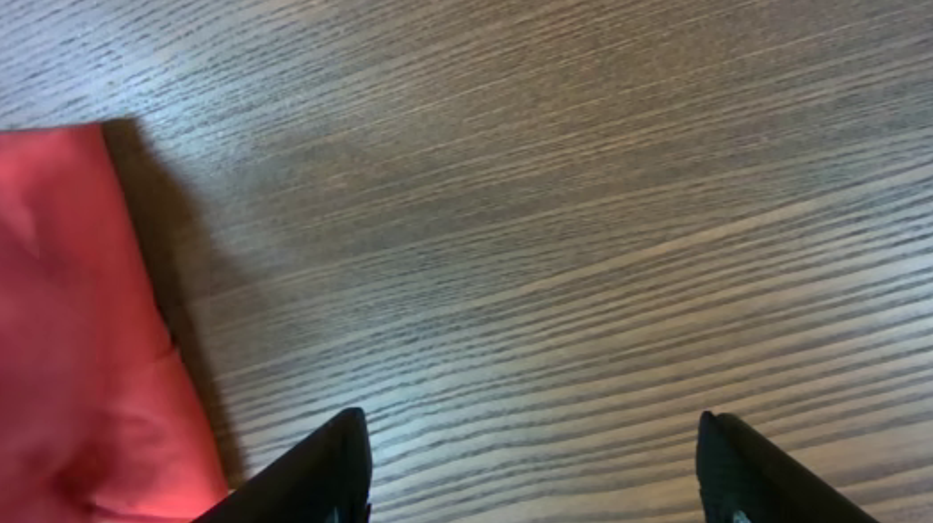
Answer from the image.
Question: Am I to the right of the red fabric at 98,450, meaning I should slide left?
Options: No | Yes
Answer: Yes

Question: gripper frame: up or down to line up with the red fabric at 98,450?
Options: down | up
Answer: down

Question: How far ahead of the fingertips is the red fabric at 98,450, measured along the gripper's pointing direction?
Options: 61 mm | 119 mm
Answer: 119 mm

